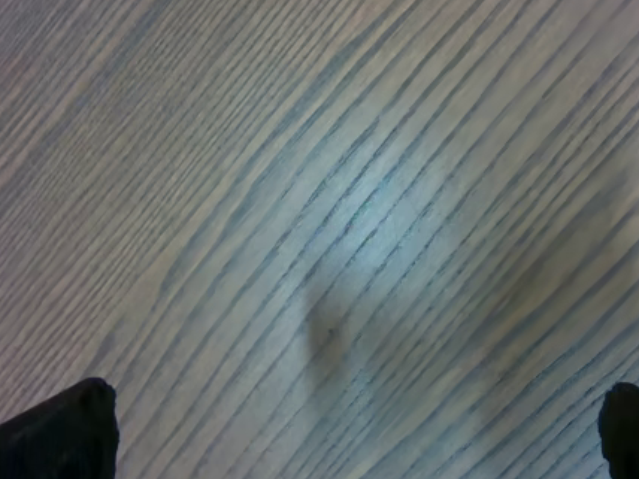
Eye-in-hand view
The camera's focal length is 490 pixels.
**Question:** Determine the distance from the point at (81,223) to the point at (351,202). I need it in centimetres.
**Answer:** 12.7 centimetres

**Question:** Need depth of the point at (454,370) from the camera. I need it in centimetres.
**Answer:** Roughly 18.8 centimetres from the viewpoint.

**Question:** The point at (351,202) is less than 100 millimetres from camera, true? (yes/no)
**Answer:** no

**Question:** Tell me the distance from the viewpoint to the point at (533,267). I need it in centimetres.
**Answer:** I'd say 18.0 centimetres.

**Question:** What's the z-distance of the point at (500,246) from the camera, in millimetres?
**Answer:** 184 millimetres or so.

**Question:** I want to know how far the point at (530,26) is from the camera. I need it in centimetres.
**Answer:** 18.1 centimetres or so.

